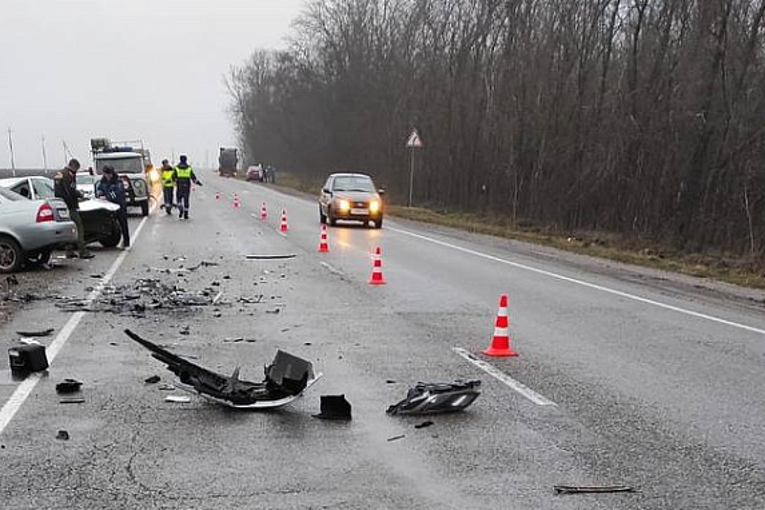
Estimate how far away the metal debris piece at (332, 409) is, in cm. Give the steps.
Edge pixels: (316, 414), (352, 414)
Actual size ≈ 26.3 cm
Size in pixels = 352 - 316 = 36 px
Focal length ≈ 820 px
Depth = focal length · actual size / size in pixels = 820 · 26.3 / 36 = 599.1 cm
